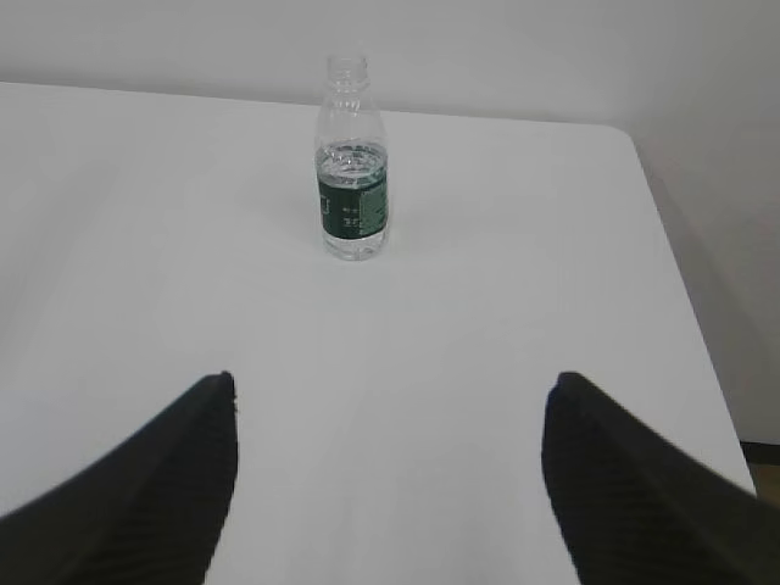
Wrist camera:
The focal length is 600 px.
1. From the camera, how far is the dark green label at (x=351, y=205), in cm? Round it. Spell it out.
forty-nine centimetres
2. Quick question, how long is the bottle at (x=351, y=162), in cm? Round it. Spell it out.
seventeen centimetres
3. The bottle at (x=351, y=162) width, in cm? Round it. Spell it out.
six centimetres
